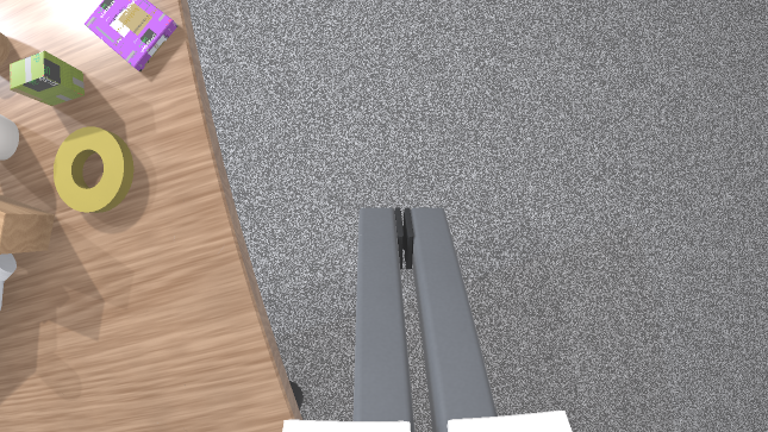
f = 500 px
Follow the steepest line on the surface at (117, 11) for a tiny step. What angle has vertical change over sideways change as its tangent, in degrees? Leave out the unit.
0
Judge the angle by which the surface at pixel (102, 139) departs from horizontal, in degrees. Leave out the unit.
1
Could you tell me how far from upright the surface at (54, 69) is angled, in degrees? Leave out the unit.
0
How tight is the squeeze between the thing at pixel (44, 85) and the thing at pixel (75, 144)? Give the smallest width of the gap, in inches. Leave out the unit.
1.3
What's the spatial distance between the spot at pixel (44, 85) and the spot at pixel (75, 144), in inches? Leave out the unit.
2.2
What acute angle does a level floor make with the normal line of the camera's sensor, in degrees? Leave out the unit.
87
